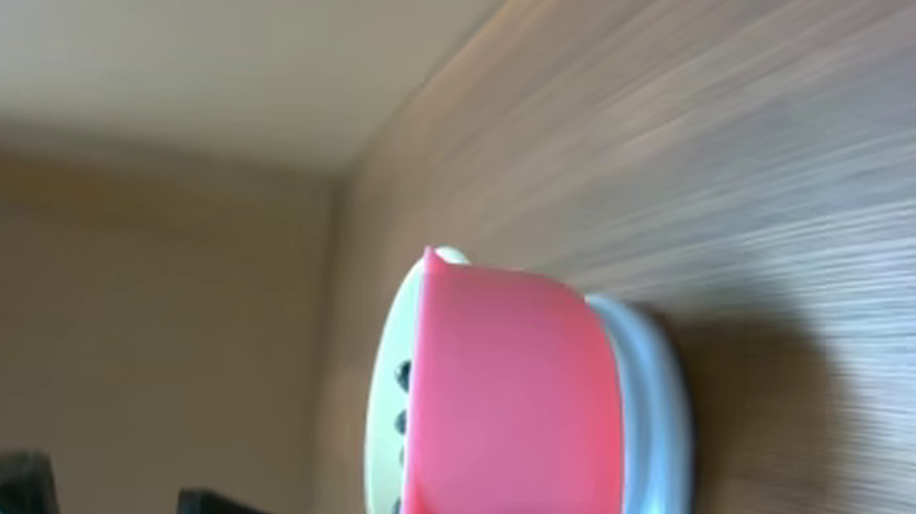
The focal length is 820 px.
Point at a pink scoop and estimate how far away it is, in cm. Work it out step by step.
Position in the image: (515, 455)
Opposite edges: (407, 453), (620, 465)
Apparent span = sqrt((620 - 407)**2 + (465 - 453)**2) = 213 px
True span ~ 3.5 cm
Distance from the camera = focal length * true span / apparent span = 820 * 3.5 / 213 = 13.5 cm
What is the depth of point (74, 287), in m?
1.04
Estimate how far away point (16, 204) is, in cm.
102.6
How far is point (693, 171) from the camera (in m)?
0.37
